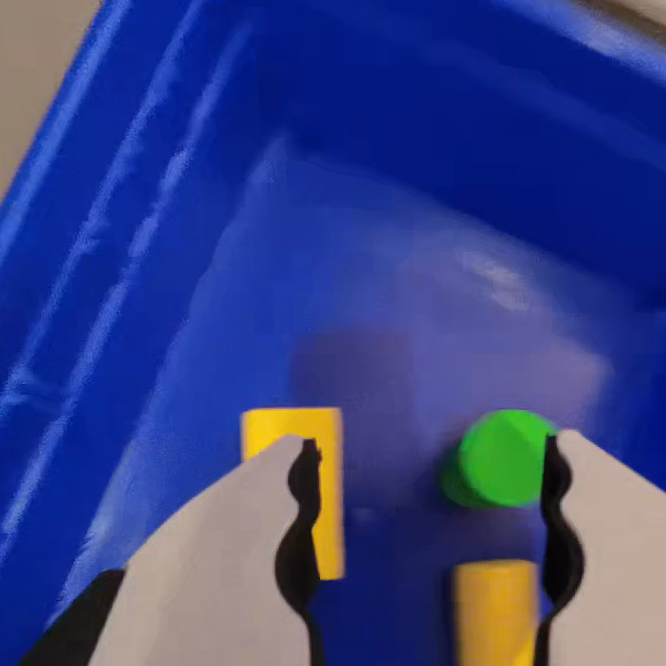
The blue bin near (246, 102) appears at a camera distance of 0.27m.
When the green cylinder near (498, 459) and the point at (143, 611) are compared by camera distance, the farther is the green cylinder near (498, 459).
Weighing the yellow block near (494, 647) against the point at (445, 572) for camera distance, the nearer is the yellow block near (494, 647).
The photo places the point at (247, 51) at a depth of 0.25m.
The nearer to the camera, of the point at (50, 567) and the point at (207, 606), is the point at (207, 606).
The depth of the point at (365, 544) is 0.25m.
